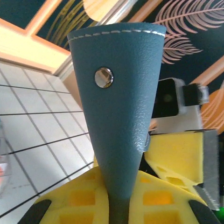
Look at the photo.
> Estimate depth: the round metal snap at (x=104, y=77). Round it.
6 centimetres
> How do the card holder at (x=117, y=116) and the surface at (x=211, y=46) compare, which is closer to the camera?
The card holder at (x=117, y=116)
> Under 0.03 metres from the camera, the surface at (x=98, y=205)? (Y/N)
N
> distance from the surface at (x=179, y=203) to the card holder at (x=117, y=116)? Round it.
4 centimetres
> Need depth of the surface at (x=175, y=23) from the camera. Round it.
68 centimetres
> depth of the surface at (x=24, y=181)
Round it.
36 centimetres
